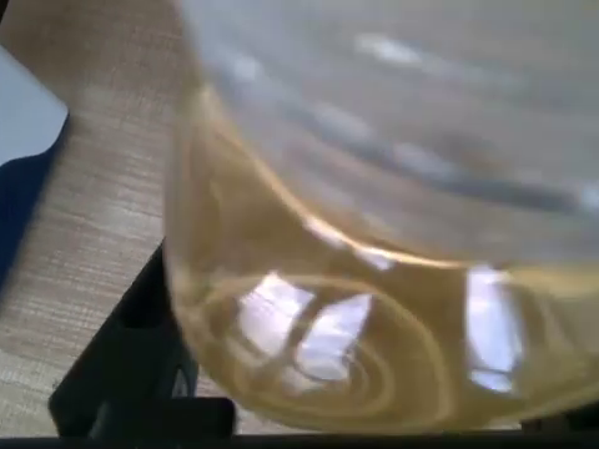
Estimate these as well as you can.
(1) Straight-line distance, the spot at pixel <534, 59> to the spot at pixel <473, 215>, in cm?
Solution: Straight-line distance, the spot at pixel <534, 59> to the spot at pixel <473, 215>: 10.7 cm.
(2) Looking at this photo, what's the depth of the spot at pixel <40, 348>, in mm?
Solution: The estimated depth of the spot at pixel <40, 348> from the camera is 178 mm.
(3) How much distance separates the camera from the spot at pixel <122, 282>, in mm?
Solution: The estimated depth of the spot at pixel <122, 282> from the camera is 187 mm.
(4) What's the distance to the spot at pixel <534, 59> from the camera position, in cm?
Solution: Relative to the camera, the spot at pixel <534, 59> sits at a depth of 22.8 cm.
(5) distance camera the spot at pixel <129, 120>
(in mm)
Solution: The spot at pixel <129, 120> lies at roughly 209 mm from the camera.
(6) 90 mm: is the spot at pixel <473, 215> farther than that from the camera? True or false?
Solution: True.
